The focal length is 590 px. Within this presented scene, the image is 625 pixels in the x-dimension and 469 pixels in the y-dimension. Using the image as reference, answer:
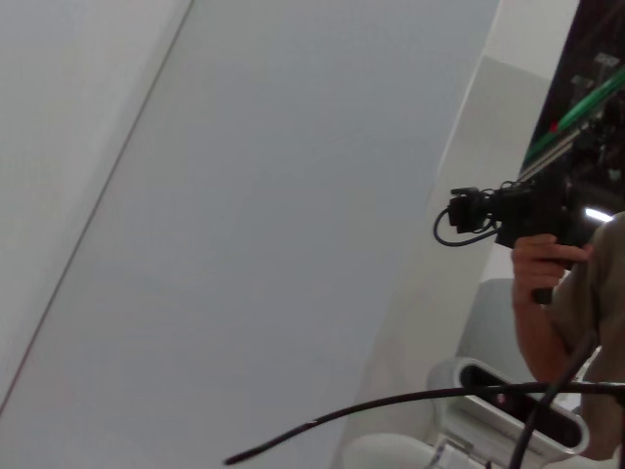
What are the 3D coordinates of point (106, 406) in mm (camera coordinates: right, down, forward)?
(-231, 198, 699)

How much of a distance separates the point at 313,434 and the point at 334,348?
0.329ft

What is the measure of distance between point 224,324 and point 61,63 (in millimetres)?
330

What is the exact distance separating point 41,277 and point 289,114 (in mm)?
349

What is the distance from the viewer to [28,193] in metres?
0.602

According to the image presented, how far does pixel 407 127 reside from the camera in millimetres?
733

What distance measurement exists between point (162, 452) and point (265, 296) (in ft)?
0.699

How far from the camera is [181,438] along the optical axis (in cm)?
69.3

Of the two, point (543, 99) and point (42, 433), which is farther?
point (543, 99)

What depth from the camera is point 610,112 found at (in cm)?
107.6

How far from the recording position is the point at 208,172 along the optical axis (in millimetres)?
729

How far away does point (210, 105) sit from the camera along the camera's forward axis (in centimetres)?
74.0

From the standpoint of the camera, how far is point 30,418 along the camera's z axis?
69.8 centimetres

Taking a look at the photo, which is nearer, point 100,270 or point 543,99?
point 100,270

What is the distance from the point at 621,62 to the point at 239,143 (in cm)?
419.2

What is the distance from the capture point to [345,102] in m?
0.739

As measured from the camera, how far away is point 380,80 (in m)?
0.743

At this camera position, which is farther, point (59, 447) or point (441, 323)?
point (441, 323)

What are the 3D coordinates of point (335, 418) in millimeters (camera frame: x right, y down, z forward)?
(33, 204, 672)

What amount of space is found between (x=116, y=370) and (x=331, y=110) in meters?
0.405

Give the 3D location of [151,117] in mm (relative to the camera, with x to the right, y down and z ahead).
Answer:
(-190, -148, 738)
